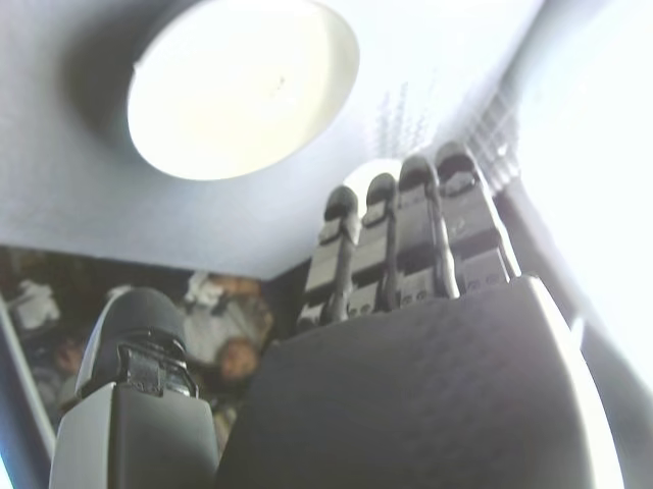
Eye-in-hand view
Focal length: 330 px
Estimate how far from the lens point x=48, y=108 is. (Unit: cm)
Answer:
20.2 centimetres
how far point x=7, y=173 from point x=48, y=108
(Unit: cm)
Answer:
6.6 centimetres
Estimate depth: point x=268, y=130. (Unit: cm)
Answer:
34.0 centimetres
